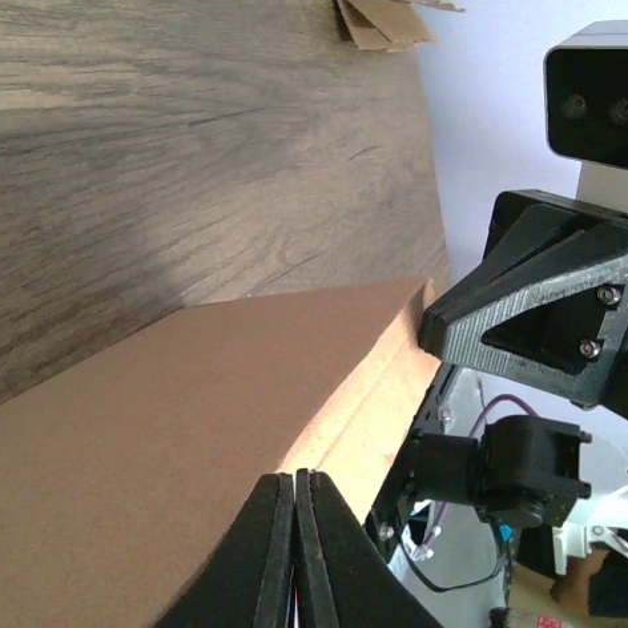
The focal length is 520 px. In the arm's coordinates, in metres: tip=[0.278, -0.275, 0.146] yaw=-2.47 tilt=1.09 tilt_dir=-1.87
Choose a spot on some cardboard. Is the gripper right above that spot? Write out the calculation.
Cardboard: pixel (77, 504)
Spot straight below the gripper: (158, 479)
Offset right in the image ~ -0.015 m
Offset up in the image ~ -0.004 m
Image right, in the arm's axes = (cos(yaw), sin(yaw)) = (cos(-2.47), sin(-2.47)) = (-0.783, -0.622)
Image up, in the arm's axes = (-sin(yaw), cos(yaw)) = (0.622, -0.783)
Move = offset right * image right + offset up * image up = -0.015 * (-0.783, -0.622) + (-0.004) * (0.622, -0.783) = (0.009, 0.012) m
New position = tip + move = (0.278, -0.275) + (0.009, 0.012) = (0.287, -0.263) m
Length of the move = sqrt(0.009**2 + 0.012**2) = 0.015 m
Lined up (within 0.02 m)? 0.015 < 0.02, so yes
